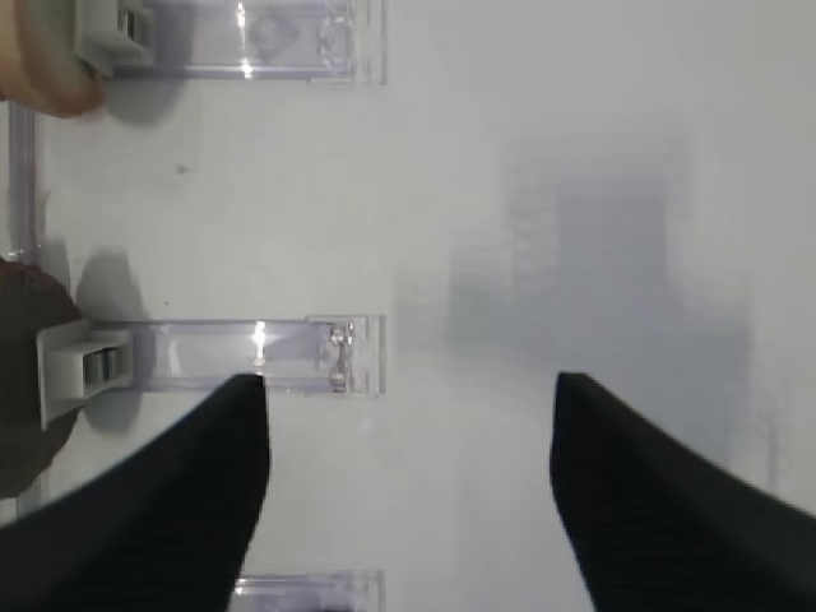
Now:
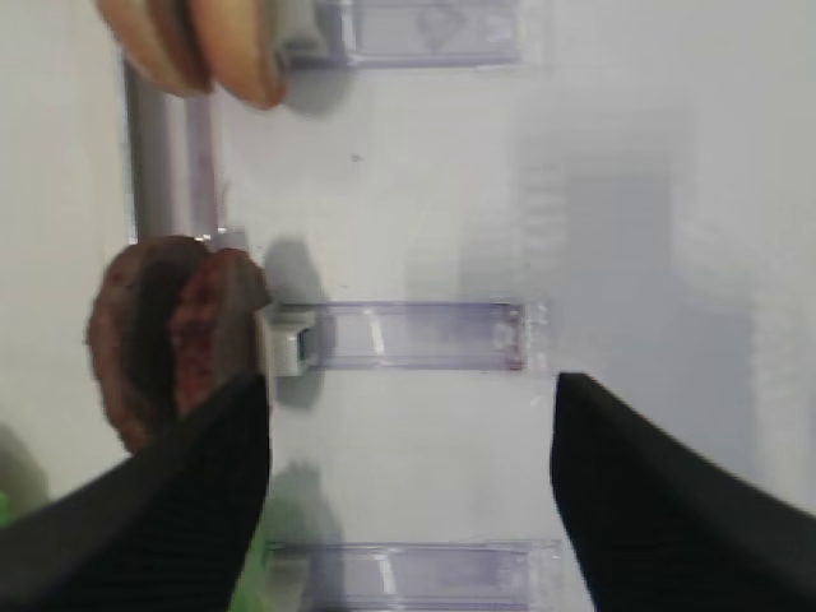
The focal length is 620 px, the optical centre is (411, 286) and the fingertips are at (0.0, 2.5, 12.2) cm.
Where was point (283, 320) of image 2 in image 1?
[92, 338]
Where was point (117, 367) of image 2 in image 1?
out of view
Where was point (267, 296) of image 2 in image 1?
[77, 313]
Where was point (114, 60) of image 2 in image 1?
out of view
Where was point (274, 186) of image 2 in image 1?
[96, 198]
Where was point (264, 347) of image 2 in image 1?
[38, 368]
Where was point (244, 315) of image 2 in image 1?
[27, 333]
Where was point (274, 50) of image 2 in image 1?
[76, 56]
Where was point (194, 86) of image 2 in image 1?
out of view
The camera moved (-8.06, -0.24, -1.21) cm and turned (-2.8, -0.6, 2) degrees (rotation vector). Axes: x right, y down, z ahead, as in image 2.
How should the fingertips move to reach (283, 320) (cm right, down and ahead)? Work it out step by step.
Match in image 1: (92, 338)
Lens distortion: small
With the camera's turn undone = (92, 338) rotated by (2.8, 0.6, -2) degrees = (103, 318)
Disparity in x = 103 − 283 = -180 px
Pixels from centre = 103 − 411 = -308 px
Depth = (focal length × move right − pixels from centre × move ahead) / disparity = (620 × (-8.06) − (-308) × (-1.21)) / (-180) = (-4997.2 − 372.68) / (-180) = -5369.88 / (-180) = 29.8 cm
Right of the camera = (x − centre x) × depth / focal length = (283 − 411) × 29.8 / 620 = -6.2 cm
Down from the camera = (y − centre y) × depth / focal length = (320 − 286) × 29.8 / 620 = 1.6 cm
Offset = (right, down, depth) − fingertips = (-6.2, 1.6, 29.8) − (0.0, 2.5, 12.2) = (-6.2, -0.9, 17.6) cm
Between the fingers? no
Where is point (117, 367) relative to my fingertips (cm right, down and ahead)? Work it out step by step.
Match in image 1: out of view, so can't triangulate
Depth by eye ≈ 22.9 cm
Right of the camera ≈ -10.7 cm
Down from the camera ≈ 3.0 cm
Offset = (right, down, depth) − fingertips = (-10.7, 3.0, 22.9) − (0.0, 2.5, 12.2) = (-10.7, 0.5, 10.7) cm
Between the fingers? no
